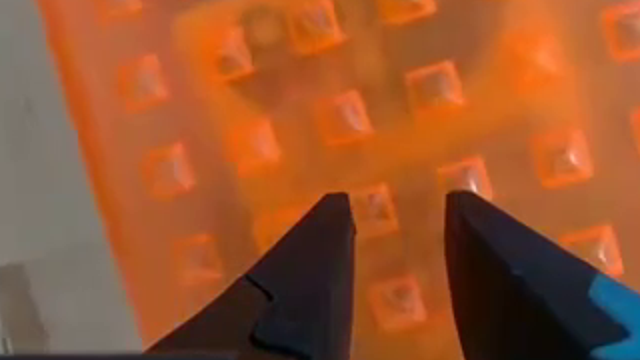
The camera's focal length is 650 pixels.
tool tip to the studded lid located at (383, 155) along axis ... 0.6 inches
